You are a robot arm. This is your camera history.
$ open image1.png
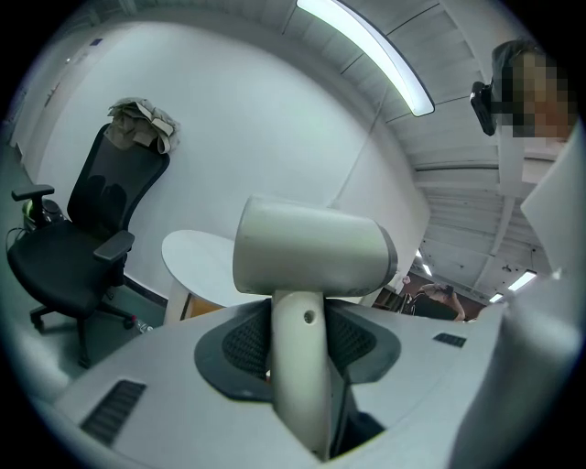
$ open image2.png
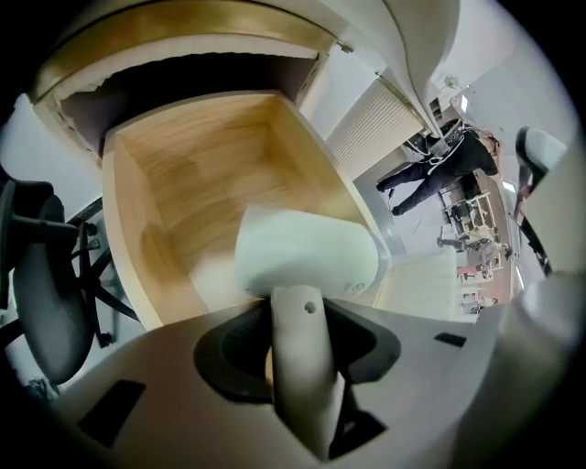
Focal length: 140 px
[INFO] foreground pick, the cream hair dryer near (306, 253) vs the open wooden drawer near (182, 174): cream hair dryer
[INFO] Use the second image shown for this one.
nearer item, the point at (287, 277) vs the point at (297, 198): point at (287, 277)
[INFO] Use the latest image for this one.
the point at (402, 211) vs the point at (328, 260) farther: point at (402, 211)
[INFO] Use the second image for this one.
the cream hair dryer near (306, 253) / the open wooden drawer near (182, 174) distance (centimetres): 23.2
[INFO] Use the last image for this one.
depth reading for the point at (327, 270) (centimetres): 8.1
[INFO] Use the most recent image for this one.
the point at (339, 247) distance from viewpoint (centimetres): 8.1
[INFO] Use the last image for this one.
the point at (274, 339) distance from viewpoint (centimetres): 7.0
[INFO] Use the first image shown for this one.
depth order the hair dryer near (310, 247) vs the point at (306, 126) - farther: point at (306, 126)
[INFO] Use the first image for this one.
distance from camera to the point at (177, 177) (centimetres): 67.4
